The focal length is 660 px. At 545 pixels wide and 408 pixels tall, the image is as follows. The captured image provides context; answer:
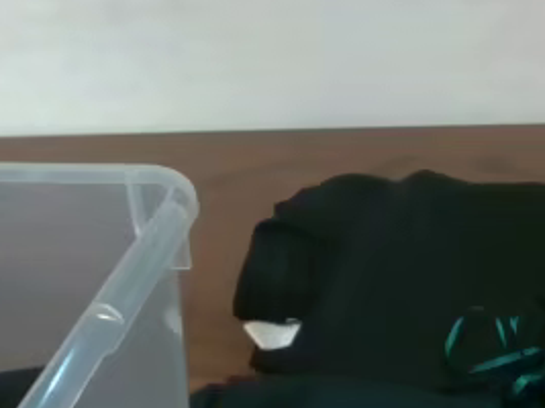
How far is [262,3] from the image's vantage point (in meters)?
0.574

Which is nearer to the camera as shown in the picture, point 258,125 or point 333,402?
point 333,402

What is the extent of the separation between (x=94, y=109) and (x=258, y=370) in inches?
15.71

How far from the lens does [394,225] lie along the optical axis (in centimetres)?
37.6

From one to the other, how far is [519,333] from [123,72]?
1.506 ft

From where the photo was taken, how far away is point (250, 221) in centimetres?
48.5

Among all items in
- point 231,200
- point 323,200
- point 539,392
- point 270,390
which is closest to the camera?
point 539,392

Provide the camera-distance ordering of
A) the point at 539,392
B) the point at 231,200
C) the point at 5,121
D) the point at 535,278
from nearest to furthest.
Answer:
the point at 539,392
the point at 535,278
the point at 231,200
the point at 5,121

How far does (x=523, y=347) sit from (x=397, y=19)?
1.195 ft

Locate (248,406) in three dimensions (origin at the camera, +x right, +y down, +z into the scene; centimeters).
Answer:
(-1.0, 8.7, 28.3)

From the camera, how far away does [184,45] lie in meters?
0.603

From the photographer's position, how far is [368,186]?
423 mm

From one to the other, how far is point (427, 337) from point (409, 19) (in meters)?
0.343

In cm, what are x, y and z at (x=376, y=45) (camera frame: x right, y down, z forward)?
(9.2, -13.8, 57.8)

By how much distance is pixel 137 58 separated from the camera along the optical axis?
24.23 inches

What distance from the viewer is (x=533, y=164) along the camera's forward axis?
0.522m

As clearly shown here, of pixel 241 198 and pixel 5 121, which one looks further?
pixel 5 121

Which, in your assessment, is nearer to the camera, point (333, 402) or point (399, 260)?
point (333, 402)

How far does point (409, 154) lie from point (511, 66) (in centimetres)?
12.2

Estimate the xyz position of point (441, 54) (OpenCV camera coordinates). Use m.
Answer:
(0.149, -0.131, 0.573)

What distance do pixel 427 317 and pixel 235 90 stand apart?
14.16 inches

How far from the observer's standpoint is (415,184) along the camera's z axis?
1.380 feet

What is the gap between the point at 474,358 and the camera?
0.932ft
